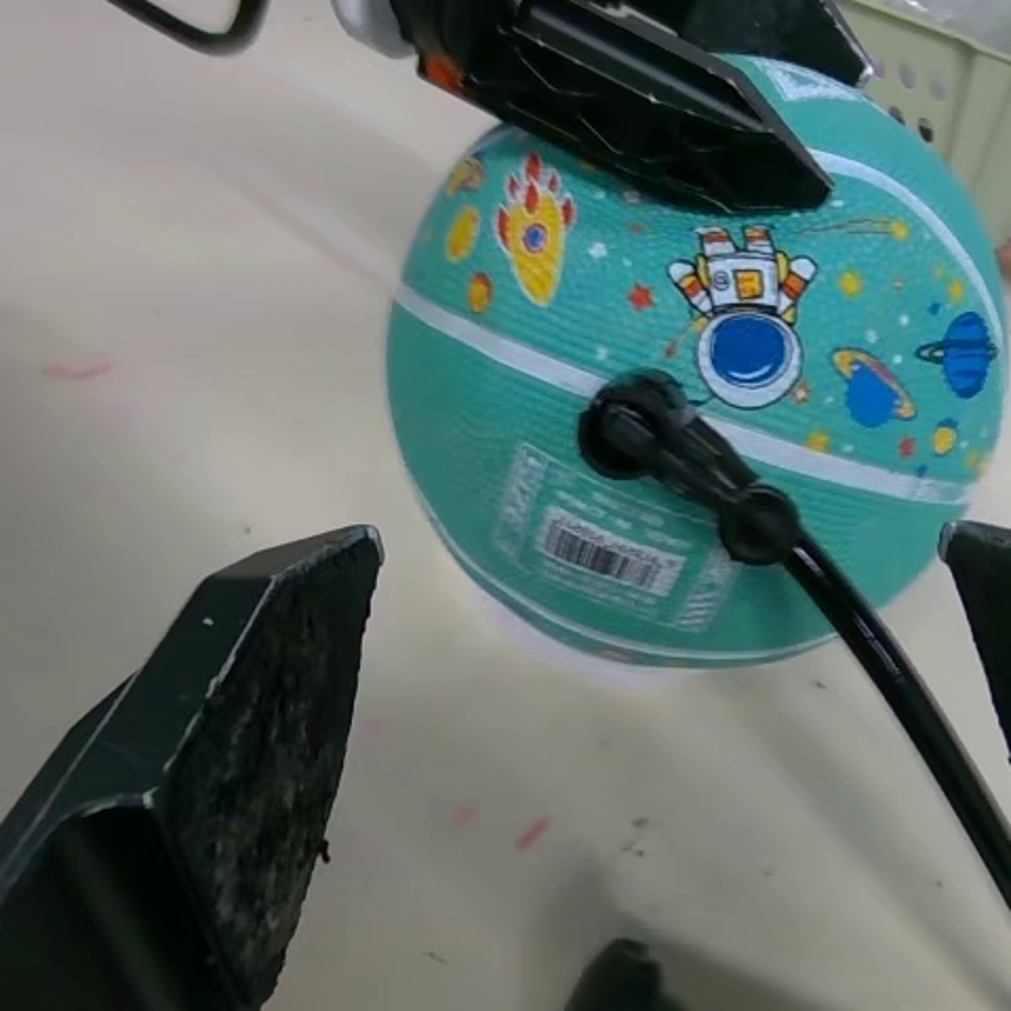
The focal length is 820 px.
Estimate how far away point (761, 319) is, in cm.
16.9
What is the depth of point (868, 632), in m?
0.144
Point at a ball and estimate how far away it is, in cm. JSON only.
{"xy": [837, 335], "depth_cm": 17.2}
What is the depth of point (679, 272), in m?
0.170
